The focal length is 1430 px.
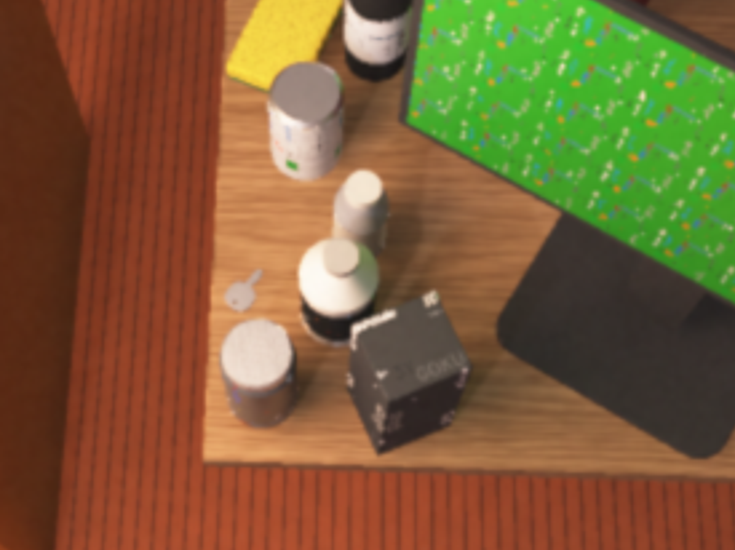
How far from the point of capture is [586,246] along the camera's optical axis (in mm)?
1324

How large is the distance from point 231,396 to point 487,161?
28.7 centimetres

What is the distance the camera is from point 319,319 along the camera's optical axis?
123.2 centimetres

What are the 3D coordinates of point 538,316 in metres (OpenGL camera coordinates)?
(0.150, -0.036, -1.300)

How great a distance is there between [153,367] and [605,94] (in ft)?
4.179

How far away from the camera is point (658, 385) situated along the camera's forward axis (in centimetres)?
128.3

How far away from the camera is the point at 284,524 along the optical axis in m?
2.072

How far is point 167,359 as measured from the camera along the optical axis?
2.147 meters

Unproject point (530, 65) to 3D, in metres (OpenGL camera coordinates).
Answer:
(0.113, 0.147, -1.012)

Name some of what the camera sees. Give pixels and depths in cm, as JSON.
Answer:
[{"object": "bottle", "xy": [380, 1], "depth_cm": 124.6}]

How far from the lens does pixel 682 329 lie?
1301 millimetres

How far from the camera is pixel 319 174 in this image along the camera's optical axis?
1336 mm

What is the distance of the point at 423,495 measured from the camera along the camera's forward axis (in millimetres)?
2095
